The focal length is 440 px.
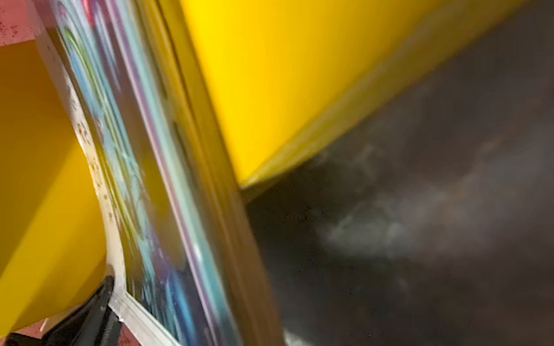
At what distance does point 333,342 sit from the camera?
9.0cm

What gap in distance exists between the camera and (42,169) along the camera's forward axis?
31.6 cm

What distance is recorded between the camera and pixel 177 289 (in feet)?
0.349

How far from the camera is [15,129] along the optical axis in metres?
0.317
